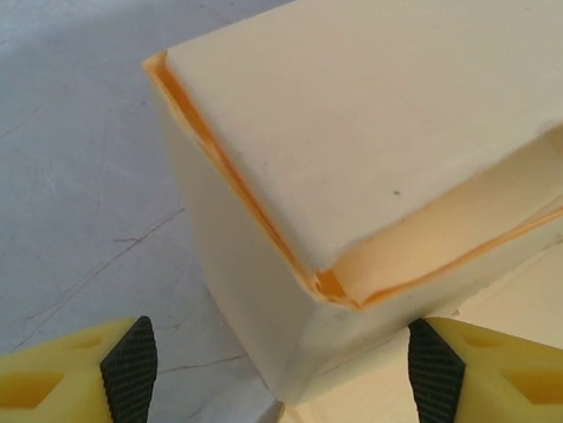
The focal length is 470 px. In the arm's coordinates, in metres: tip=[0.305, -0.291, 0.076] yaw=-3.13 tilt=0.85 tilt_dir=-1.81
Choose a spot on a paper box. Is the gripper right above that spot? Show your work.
Paper box: at (380, 140)
Spot straight below the gripper: (230, 342)
Offset right in the picture ~ 0.001 m
Offset up in the picture ~ 0.026 m
Picture right, in the arm's axes = (cos(yaw), sin(yaw)) = (cos(-3.13), sin(-3.13)) = (-1.000, -0.012)
Picture up, in the arm's axes = (-sin(yaw), cos(yaw)) = (0.012, -1.000)
Move = offset right * picture right + offset up * picture up = 0.001 * (-1.000, -0.012) + 0.026 * (0.012, -1.000) = (-0.001, -0.026) m
Goal = tip + move = (0.305, -0.291) + (-0.001, -0.026) = (0.304, -0.317) m
Distance to move = sqrt((-0.001)**2 + (-0.026)**2) = 0.026 m
Lined up (within 0.02 m)? 0.026 >= 0.02, so no
